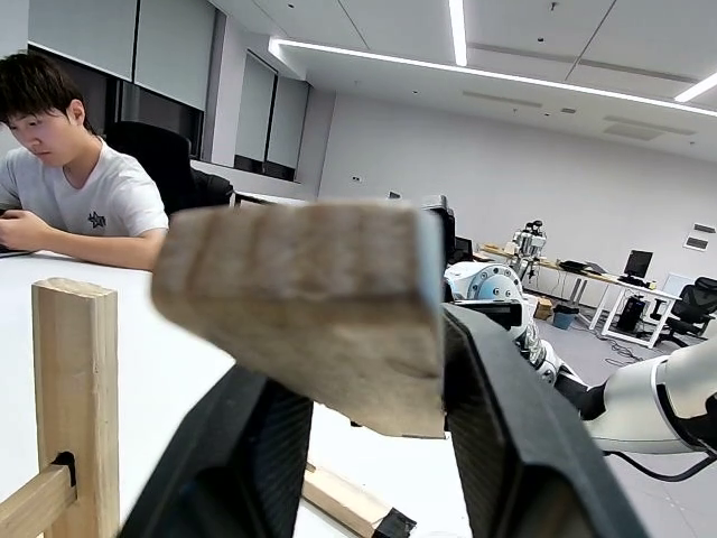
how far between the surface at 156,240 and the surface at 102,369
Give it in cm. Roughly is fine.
About 79 cm.
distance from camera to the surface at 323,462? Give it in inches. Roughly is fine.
About 16 in.
